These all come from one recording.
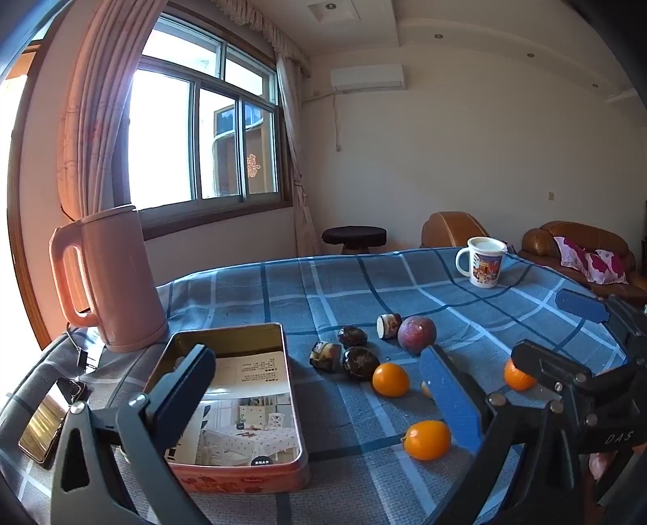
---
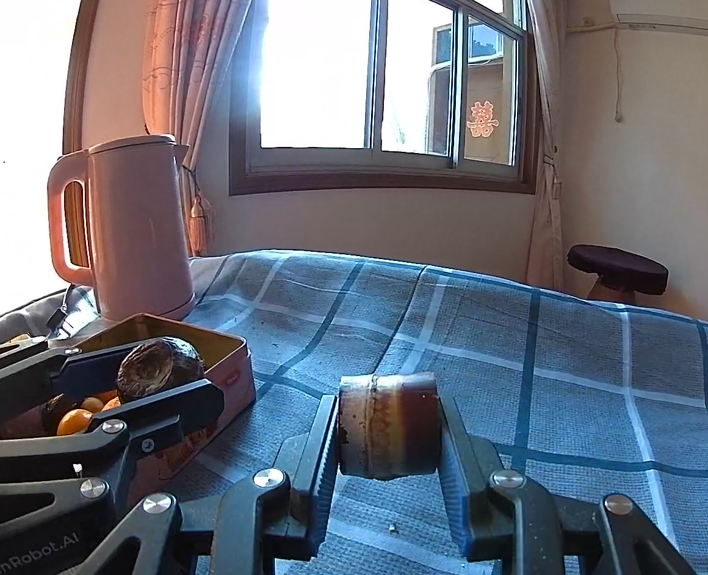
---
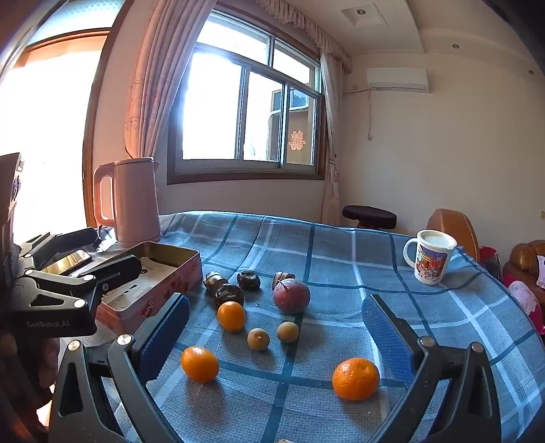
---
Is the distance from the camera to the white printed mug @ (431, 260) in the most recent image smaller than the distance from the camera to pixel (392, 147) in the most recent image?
Yes.
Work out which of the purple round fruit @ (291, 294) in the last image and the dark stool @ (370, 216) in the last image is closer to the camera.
purple round fruit
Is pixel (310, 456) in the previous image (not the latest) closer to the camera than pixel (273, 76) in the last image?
Yes.
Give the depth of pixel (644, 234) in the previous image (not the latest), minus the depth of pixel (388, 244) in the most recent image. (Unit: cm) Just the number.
131.5
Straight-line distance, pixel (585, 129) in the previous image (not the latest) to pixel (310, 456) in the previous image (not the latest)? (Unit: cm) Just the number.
265.4
